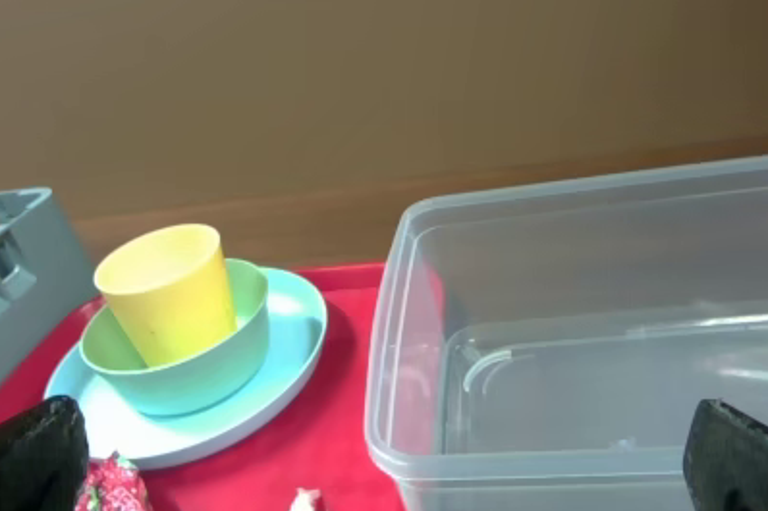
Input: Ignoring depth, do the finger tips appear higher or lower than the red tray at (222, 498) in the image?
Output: In the image, the finger tips appear higher than the red tray at (222, 498).
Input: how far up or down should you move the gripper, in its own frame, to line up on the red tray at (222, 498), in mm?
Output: Move 198 mm down.
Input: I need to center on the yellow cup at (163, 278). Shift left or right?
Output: It's left for the yellow cup at (163, 278).
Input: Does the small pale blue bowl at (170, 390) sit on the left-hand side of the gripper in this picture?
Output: Yes.
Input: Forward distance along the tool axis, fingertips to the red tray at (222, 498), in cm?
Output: 15.2 cm along the approach axis.
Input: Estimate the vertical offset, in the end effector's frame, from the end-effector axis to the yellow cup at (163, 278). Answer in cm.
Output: You'd move 11.7 cm down.
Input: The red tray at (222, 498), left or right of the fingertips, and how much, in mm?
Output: Something like 84 mm left.
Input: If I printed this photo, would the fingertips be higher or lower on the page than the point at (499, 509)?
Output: The fingertips are higher in the photo.
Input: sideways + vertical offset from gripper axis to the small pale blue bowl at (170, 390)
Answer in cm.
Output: Move 12.3 cm left and 17.4 cm down.
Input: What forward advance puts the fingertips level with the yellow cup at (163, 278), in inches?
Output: 9.1 in ahead.
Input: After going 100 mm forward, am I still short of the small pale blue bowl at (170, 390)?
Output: Yes.
